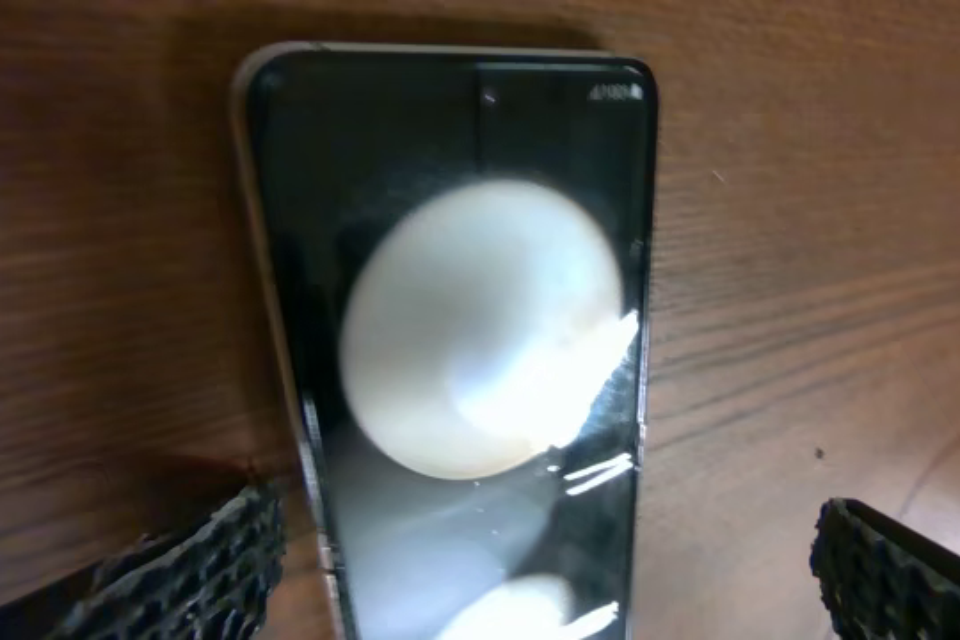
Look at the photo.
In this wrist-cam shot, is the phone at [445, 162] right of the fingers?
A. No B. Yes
A

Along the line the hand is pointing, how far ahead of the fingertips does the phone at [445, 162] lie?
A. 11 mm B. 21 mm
B

